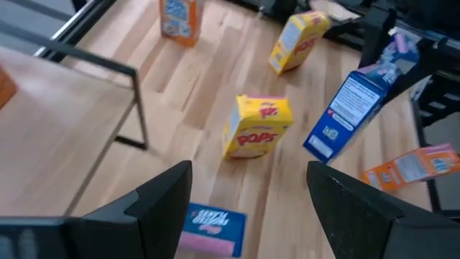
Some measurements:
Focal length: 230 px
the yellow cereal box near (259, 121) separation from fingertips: 18.9 cm
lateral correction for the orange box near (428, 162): Right
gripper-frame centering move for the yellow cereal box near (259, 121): Right 2.5 cm and down 3.4 cm
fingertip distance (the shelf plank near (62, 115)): 19.6 cm
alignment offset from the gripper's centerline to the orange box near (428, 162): Right 26.3 cm and down 9.4 cm
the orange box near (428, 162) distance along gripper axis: 19.0 cm
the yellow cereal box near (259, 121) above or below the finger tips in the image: Above
